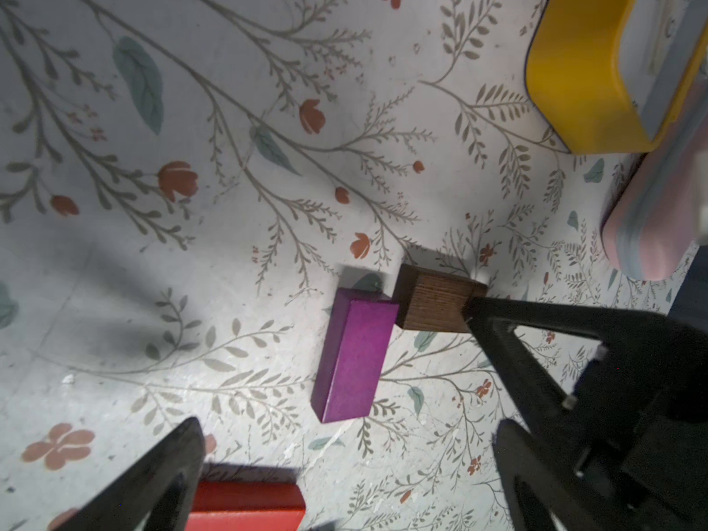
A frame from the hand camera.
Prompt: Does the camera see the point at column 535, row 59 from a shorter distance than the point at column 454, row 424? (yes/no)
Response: yes

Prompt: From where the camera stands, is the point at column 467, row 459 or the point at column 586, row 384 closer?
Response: Pretty sure it's the point at column 586, row 384.

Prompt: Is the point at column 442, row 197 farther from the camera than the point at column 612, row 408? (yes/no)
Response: yes

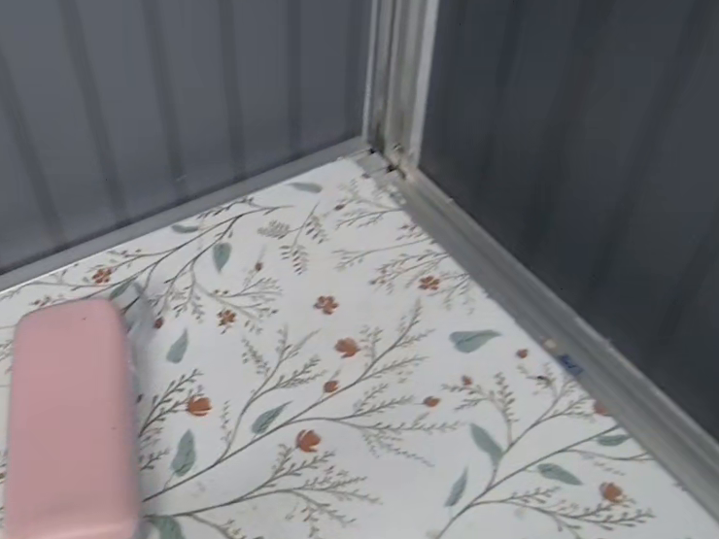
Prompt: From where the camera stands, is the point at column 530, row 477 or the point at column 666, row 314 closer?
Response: Pretty sure it's the point at column 530, row 477.

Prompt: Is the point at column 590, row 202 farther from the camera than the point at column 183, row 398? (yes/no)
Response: yes

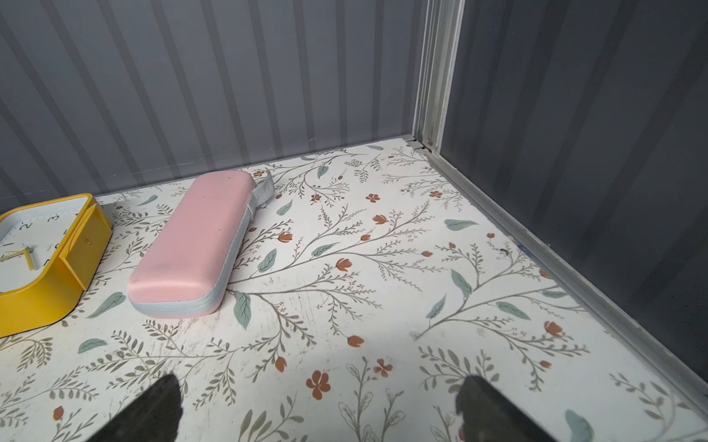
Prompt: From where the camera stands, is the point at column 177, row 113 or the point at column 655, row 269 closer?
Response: Pretty sure it's the point at column 655, row 269.

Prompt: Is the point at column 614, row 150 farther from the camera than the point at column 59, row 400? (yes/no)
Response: yes

